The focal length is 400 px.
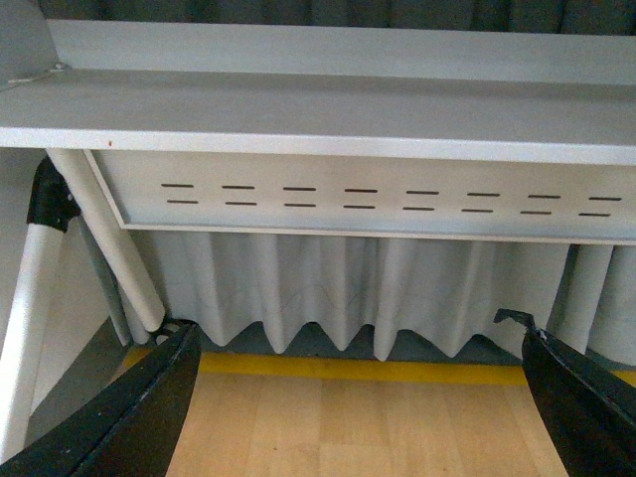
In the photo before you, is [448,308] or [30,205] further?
[448,308]

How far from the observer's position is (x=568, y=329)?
0.726 metres

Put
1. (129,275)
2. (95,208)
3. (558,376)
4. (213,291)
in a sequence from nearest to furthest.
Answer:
(558,376) < (95,208) < (129,275) < (213,291)

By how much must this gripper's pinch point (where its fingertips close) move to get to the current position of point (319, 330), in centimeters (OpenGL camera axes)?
(-0.5, -15.9, -72.8)

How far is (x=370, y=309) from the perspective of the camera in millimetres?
799

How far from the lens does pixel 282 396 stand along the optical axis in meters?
0.750

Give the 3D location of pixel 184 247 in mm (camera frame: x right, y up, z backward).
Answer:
(-248, -7, -738)

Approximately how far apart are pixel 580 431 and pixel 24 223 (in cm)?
72.0

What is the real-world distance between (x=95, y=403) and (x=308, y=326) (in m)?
0.773

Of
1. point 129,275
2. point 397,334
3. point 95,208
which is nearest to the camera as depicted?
point 95,208

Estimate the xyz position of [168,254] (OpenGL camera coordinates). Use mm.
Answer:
(-283, -20, -750)

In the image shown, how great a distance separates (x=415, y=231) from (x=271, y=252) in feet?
0.844

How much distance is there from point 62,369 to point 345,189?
19.85 inches

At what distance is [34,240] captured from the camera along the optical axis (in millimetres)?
551

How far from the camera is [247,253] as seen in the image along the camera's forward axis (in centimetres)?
76.0

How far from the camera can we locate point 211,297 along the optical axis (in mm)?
744

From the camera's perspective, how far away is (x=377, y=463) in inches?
25.41

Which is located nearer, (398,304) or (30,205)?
(30,205)

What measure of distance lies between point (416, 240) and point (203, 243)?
0.381m

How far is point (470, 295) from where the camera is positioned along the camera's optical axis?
0.740 metres

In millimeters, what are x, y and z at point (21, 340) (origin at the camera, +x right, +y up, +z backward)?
(-382, -124, -506)

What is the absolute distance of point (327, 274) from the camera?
75.1 cm

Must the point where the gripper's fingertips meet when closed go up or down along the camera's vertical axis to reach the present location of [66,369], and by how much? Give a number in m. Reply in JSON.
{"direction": "down", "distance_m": 0.173}

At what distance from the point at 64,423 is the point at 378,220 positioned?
561 mm

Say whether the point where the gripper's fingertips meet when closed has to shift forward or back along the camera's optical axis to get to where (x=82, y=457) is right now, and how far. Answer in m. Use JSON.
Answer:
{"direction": "back", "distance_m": 0.042}

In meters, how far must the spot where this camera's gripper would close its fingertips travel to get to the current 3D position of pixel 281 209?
0.508

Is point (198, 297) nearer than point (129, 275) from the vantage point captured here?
No
